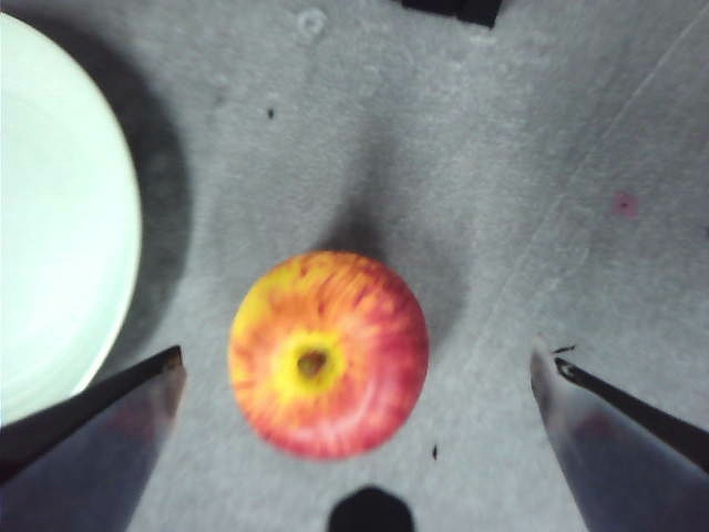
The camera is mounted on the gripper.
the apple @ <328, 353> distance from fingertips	26 mm
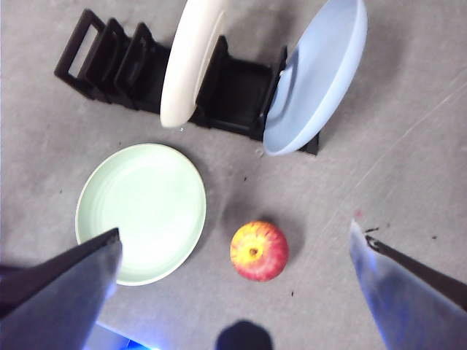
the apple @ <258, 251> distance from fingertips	255 mm
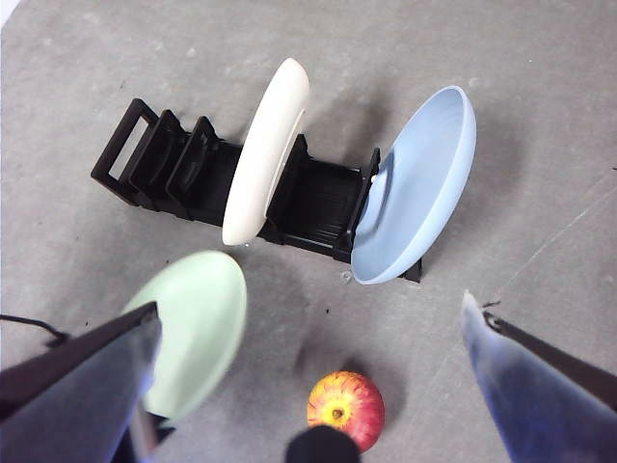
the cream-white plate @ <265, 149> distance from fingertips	250 mm
